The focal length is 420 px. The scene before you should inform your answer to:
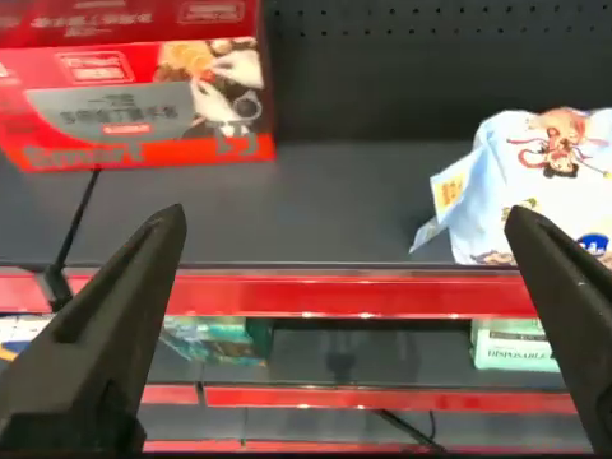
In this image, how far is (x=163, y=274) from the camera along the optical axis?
0.114 m

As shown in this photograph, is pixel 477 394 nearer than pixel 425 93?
No

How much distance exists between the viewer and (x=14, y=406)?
6.7 centimetres

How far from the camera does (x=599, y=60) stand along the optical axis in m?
0.435

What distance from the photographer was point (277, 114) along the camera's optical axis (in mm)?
411

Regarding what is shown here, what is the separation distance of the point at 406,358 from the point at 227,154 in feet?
1.521

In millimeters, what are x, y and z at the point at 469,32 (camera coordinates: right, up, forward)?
(180, 217, 460)

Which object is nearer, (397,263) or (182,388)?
(397,263)

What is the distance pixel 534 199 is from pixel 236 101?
0.718 feet

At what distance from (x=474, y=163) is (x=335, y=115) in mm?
187

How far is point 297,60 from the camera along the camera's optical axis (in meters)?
0.452

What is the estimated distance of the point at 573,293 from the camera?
3.70 inches

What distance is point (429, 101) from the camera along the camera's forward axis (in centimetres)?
41.2

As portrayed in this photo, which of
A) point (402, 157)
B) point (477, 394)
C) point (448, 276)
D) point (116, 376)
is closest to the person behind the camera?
point (116, 376)

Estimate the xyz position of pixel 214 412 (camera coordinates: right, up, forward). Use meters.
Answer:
(-0.201, -0.405, 0.920)

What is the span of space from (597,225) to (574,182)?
0.038 m

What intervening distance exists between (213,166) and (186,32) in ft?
0.389

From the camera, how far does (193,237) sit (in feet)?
1.107

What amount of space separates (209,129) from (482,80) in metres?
0.280

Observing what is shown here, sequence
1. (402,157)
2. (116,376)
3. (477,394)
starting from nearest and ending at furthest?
1. (116,376)
2. (402,157)
3. (477,394)

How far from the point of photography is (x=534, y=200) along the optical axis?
0.236m

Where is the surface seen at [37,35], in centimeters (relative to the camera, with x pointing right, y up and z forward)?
(-18.5, 13.4, 29.5)

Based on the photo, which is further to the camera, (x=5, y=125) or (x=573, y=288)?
(x=5, y=125)
